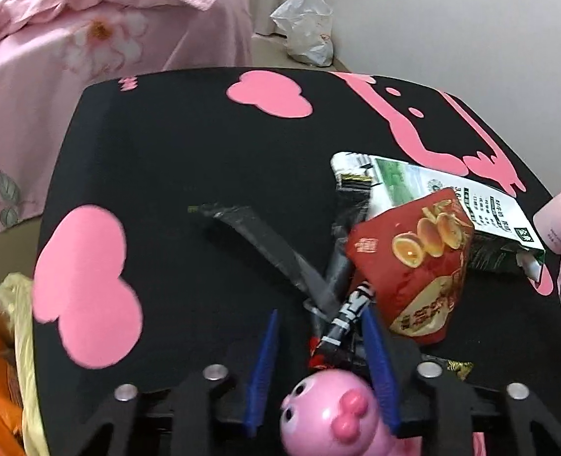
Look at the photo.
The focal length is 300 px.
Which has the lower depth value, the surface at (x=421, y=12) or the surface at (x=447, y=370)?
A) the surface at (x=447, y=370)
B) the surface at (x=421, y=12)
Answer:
A
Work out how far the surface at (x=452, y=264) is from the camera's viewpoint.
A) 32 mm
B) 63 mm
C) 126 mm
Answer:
C
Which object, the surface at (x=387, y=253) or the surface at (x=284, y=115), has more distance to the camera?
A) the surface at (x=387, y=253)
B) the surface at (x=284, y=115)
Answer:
B
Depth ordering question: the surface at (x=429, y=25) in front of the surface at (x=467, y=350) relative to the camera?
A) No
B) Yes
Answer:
A
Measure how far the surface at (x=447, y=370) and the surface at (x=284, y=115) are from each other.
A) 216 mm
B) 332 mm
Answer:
A
